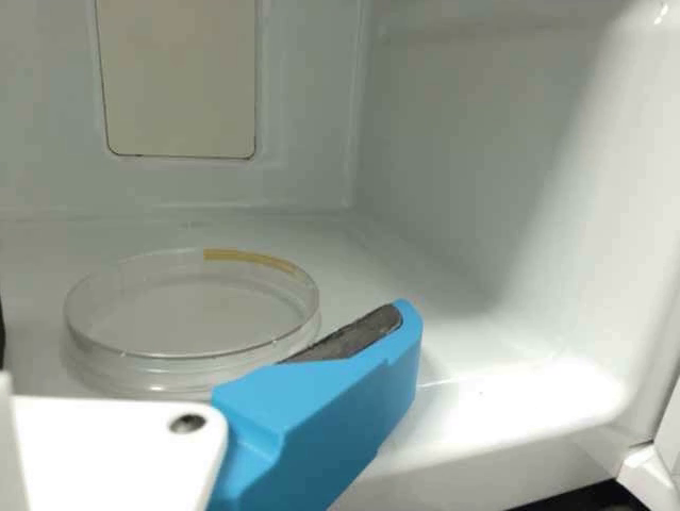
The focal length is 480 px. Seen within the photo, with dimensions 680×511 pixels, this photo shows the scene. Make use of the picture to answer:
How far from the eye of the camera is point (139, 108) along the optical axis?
12.21 inches

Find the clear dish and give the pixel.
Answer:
[191, 314]

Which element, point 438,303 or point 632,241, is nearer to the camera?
point 632,241

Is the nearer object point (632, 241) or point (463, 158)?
point (632, 241)

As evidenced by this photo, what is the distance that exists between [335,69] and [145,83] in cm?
12.5

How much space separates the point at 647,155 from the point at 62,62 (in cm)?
31.1

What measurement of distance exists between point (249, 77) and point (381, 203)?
122mm

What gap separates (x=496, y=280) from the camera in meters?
0.23

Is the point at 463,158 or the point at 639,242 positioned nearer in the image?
the point at 639,242

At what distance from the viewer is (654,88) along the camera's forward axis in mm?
153

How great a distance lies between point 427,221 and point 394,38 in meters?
0.12

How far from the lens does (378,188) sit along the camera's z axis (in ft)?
1.11

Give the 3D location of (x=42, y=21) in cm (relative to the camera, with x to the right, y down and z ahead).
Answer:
(-17.5, -13.7, 28.1)

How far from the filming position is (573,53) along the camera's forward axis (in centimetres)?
18.3

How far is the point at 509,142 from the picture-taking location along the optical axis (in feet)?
0.71

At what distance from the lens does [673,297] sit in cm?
15.4

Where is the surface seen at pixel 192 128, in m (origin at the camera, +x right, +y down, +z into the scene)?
(-0.099, -0.085, 0.322)

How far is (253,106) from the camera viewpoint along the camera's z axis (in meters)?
0.33
